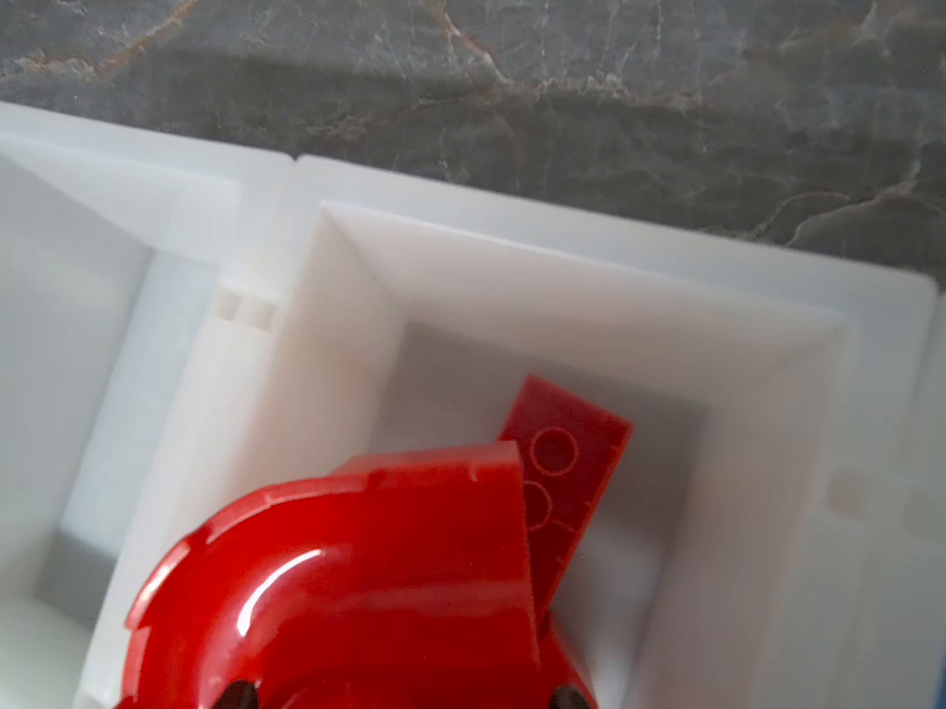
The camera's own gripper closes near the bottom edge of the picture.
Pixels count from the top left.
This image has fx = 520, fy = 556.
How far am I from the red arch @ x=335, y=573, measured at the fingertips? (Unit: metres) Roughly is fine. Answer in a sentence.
Measured at the fingertips, my distance to the red arch @ x=335, y=573 is 0.03 metres.
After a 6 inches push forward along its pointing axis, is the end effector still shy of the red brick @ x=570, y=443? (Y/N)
N
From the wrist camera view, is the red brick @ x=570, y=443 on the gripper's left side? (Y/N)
N
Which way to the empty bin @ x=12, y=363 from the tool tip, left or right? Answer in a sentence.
The side of the gripper that the empty bin @ x=12, y=363 is on is the left.
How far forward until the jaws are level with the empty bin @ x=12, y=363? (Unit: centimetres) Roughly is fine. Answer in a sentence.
Measured along the approach axis, the fingertips are short of the empty bin @ x=12, y=363 by 11 centimetres.
